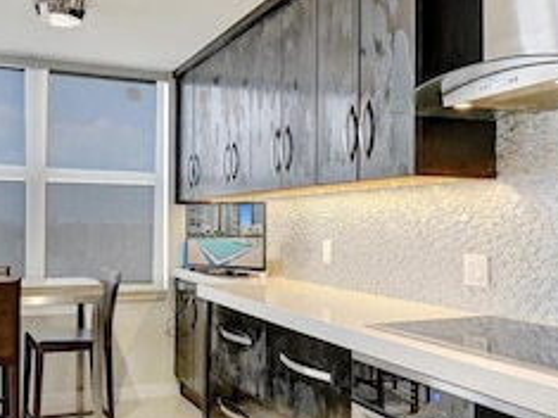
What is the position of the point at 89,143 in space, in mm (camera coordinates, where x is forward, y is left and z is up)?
(4578, 1358, 462)

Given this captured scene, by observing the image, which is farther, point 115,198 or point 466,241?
point 115,198

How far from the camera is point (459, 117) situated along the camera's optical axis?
7.46ft

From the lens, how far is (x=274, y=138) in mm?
3251

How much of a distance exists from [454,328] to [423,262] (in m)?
0.69

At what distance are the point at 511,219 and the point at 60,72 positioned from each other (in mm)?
3321

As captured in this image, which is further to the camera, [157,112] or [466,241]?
[157,112]

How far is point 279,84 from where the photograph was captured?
126 inches

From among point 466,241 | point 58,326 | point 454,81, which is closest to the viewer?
point 454,81

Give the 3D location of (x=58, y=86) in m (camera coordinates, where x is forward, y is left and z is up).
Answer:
(4.45, 1.54, 0.84)

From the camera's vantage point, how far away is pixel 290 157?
308 cm

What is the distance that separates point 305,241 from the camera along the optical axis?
3604 millimetres

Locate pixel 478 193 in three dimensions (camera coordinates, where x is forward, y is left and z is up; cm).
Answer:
(239, -71, 5)

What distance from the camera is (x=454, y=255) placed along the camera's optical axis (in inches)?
98.5

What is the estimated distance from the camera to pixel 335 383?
2114mm

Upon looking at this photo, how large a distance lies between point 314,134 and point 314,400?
3.85ft

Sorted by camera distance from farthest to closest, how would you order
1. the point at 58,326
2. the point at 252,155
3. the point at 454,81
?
the point at 58,326
the point at 252,155
the point at 454,81

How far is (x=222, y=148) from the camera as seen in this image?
3.89 metres

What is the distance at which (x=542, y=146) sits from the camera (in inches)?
84.4

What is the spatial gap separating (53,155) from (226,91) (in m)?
1.42

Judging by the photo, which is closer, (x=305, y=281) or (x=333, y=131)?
(x=333, y=131)

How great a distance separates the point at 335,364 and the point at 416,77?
0.99 m

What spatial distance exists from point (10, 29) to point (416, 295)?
2740 mm
